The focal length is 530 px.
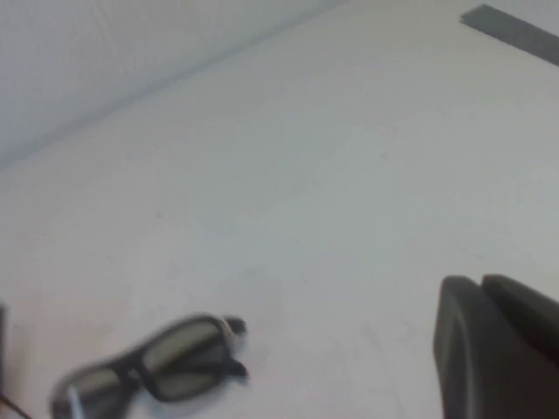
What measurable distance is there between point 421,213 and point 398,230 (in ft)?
0.072

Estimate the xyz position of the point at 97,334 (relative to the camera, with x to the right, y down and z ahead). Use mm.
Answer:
(-153, 97, 451)

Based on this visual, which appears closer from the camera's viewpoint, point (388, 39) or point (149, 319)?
point (149, 319)

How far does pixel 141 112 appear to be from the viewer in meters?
0.806

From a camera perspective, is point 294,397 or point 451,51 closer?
point 294,397

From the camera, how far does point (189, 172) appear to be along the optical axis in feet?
1.990

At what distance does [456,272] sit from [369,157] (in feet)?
0.551

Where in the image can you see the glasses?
(148, 367)

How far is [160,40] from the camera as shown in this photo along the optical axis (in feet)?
2.289

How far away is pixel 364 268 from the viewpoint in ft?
1.247

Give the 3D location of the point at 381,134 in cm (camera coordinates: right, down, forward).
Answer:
(9.8, -8.1, 50.2)

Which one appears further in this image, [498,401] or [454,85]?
[454,85]

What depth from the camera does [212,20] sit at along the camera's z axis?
71.5 cm

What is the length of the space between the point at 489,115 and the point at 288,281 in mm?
225

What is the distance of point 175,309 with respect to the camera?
43.3cm

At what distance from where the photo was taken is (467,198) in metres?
0.389

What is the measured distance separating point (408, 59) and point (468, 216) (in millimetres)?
282

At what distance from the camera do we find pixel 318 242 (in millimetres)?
422
